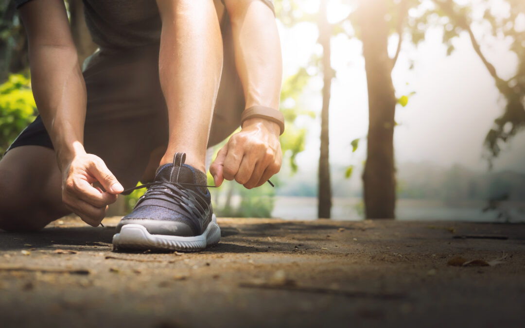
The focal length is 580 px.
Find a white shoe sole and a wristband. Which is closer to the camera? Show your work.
White shoe sole: at (165, 240), depth ~ 85.2 cm
Wristband: at (264, 115), depth ~ 98.1 cm
Compare the depths: 85.2 < 98.1
Answer: white shoe sole
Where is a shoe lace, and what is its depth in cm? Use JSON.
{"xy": [177, 196], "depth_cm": 90.8}
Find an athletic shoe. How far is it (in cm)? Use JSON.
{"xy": [171, 212], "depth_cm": 88.0}
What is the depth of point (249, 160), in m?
0.920
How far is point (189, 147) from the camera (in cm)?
93.3
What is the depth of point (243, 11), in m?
1.100
